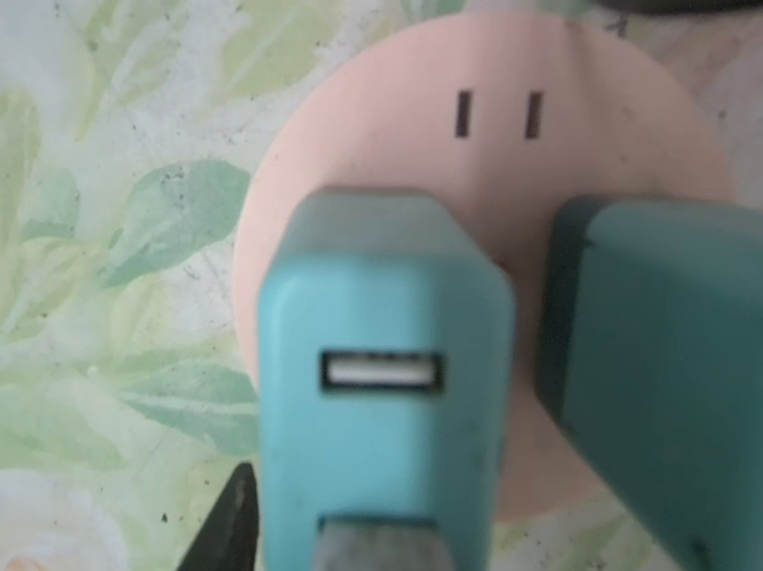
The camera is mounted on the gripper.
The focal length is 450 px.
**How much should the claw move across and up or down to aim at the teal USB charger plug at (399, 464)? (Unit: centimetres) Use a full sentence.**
Aligning the claw with the teal USB charger plug at (399, 464) in the gripper frame takes 1.0 cm right and 4.0 cm up.

